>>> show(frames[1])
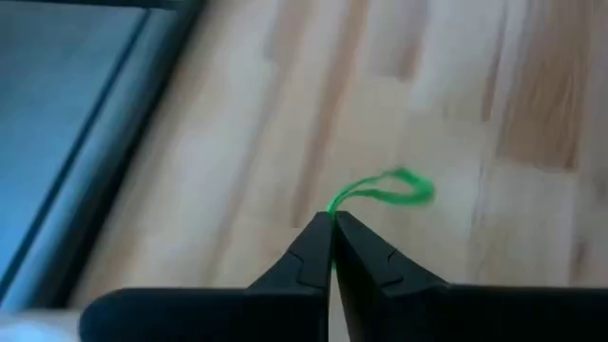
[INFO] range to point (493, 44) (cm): 19.1
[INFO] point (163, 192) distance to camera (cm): 21.9
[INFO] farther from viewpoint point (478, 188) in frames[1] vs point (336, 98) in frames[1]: point (336, 98) in frames[1]
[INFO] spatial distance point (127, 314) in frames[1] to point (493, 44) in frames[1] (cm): 23.0
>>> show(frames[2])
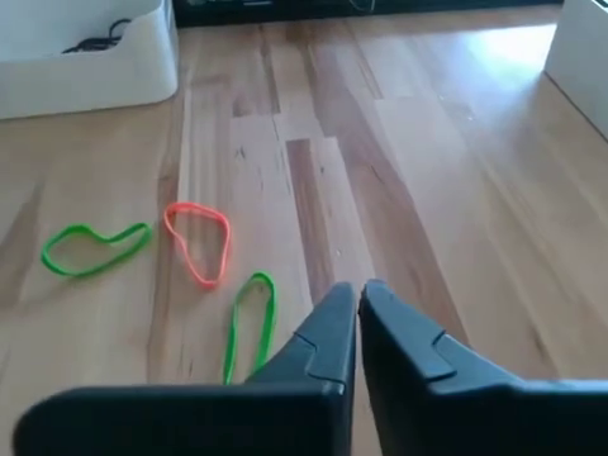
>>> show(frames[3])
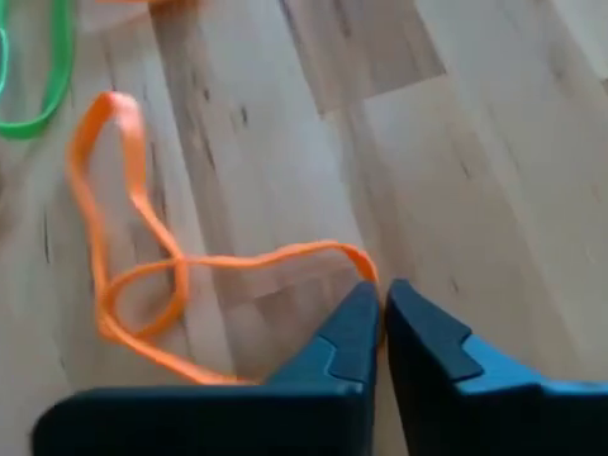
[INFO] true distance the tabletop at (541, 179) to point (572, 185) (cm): 0.9
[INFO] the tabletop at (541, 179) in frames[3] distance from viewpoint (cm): 11.3
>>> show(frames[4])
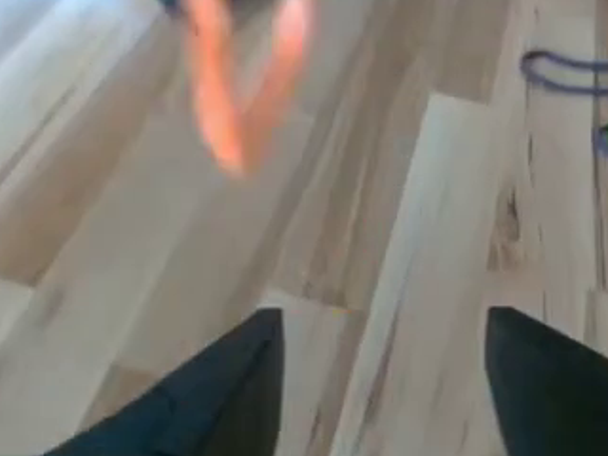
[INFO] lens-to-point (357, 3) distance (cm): 37.6
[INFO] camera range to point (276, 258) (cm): 26.6
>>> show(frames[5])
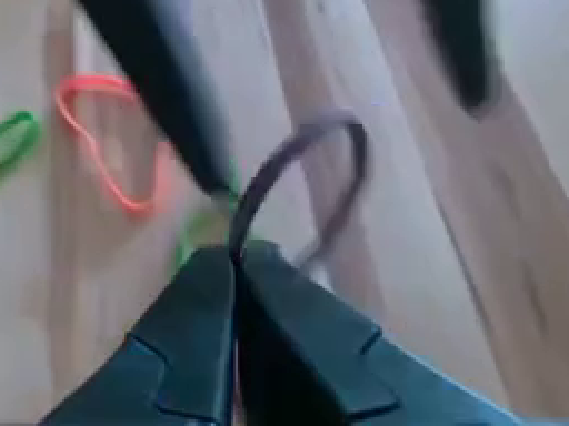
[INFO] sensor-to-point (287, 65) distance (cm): 30.6
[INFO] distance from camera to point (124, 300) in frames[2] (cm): 25.9
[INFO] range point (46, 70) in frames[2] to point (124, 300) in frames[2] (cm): 21.6
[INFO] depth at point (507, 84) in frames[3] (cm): 12.3
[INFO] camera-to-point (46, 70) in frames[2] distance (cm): 34.2
